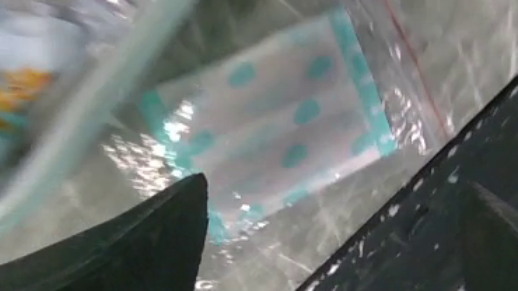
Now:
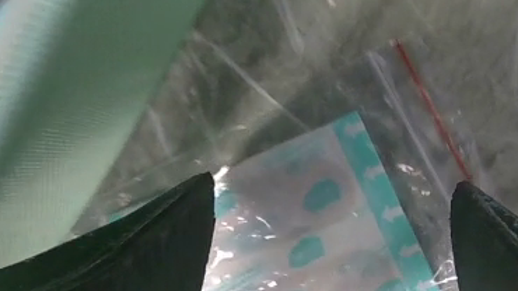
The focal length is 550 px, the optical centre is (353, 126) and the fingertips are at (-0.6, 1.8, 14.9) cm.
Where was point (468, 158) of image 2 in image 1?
[412, 44]
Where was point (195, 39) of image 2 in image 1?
out of view
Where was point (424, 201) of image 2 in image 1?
[385, 72]
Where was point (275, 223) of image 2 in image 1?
[284, 89]
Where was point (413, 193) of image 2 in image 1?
[379, 66]
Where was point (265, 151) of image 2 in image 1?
[277, 33]
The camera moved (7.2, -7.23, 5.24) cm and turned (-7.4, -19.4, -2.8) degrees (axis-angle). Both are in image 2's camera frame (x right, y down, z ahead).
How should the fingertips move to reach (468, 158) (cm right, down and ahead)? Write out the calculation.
Same point in image 1: (412, 44)
Lens distortion: small
Without the rotation = (412, 44) rotated by (7.4, 19.4, 2.8) degrees = (628, -36)
Parallax in y = -36 - 158 = -194 px
Pixels from centre = -36 - 126 = -162 px
Depth = (focal length * move down - pixels from centre * move ahead) / parallax = (550 * (-7.23) - (-162) * 5.24) / (-194) = (-3976.5 - (-848.88)) / (-194) = -3127.62 / (-194) = 16.1 cm
Right of the camera = (x - centre x) * depth / focal length = (468 - 353) * 16.1 / 550 = 3.4 cm
Down from the camera = (y - centre y) * depth / focal length = (158 - 126) * 16.1 / 550 = 0.9 cm
From the fingertips = (right, down, depth) - fingertips = (3.4, 0.9, 16.1) - (-0.6, 1.8, 14.9) = (4.0, -0.9, 1.2) cm
Would the fingertips close on that exact spot? maybe
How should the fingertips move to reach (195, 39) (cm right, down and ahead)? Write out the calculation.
Same point in image 1: out of view, so can't triangulate
Depth by eye ≈ 15.5 cm
Right of the camera = (x - centre x) * depth / focal length = (195 - 353) * 15.5 / 550 = -4.5 cm
Down from the camera = (y - centre y) * depth / focal length = (39 - 126) * 15.5 / 550 = -2.5 cm
From the fingertips = (right, down, depth) - fingertips = (-4.5, -2.5, 15.5) - (-0.6, 1.8, 14.9) = (-3.9, -4.3, 0.6) cm
Would the fingertips close on that exact spot? no
